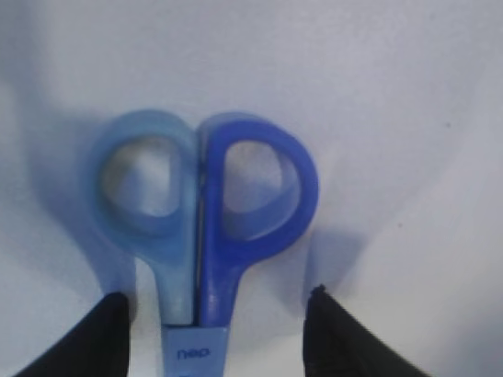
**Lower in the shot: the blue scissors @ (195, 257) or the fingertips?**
the fingertips

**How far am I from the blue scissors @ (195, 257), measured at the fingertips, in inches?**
0.9 in

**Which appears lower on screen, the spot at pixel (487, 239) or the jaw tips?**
the jaw tips

